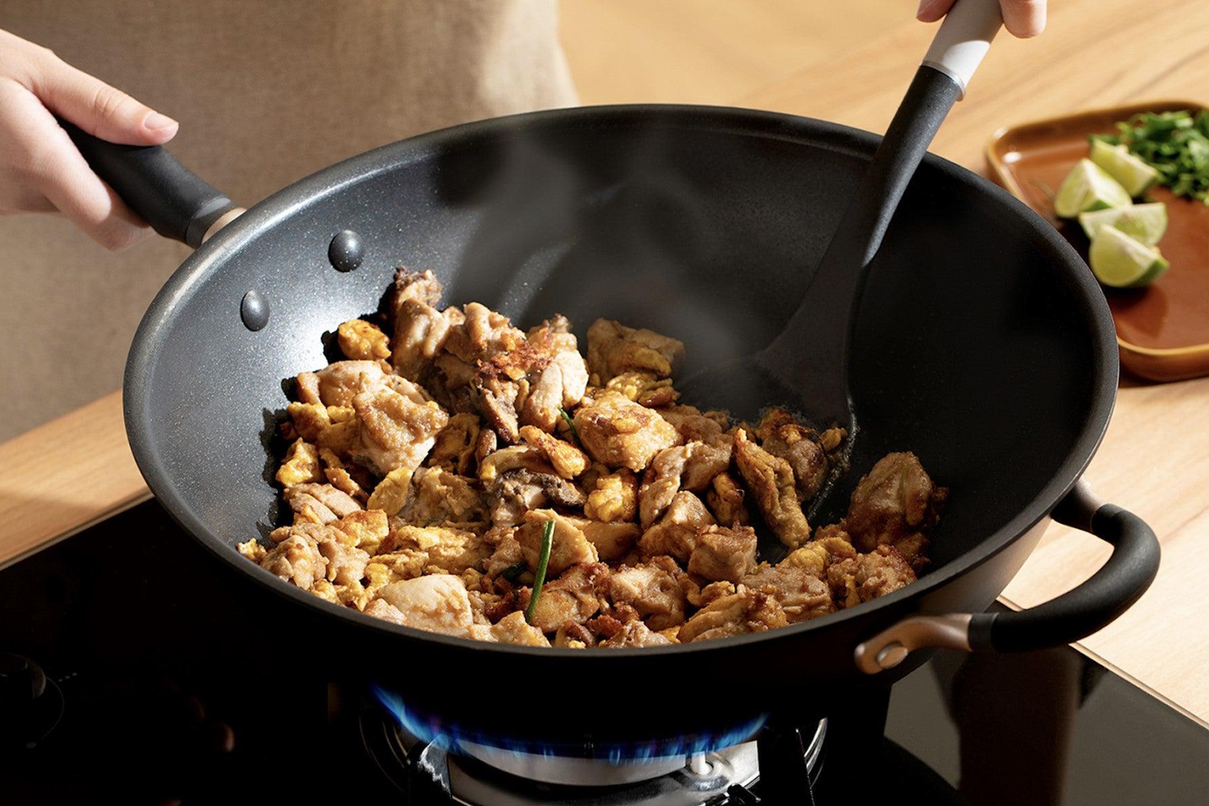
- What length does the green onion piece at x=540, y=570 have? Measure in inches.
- 1.3 inches.
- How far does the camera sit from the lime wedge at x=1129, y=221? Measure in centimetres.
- 76.3 centimetres.
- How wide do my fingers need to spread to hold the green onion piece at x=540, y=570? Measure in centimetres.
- 0.4 centimetres.
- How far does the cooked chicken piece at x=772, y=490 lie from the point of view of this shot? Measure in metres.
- 0.636 metres.
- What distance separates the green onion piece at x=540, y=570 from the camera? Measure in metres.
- 0.596 metres.
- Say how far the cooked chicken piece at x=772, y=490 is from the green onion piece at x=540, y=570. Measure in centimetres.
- 9.3 centimetres.
